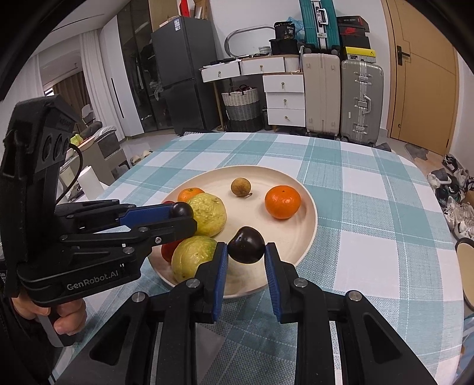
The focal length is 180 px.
Q: I want to know how far the cream plate at (293, 234) is from the white paper roll at (92, 189). [millimetres] Use a full sentence.
A: Measured point to point, the cream plate at (293, 234) and the white paper roll at (92, 189) are 702 mm apart.
Q: The small brown fruit and the white paper roll at (92, 189): which of them is farther from the lens? Use a full sentence.
A: Between the small brown fruit and the white paper roll at (92, 189), the object deeper in the scene is the white paper roll.
Q: Tell me how wide the small brown fruit is. [millimetres] Use a full sentence.
A: From the image, the width of the small brown fruit is estimated at 28 mm.
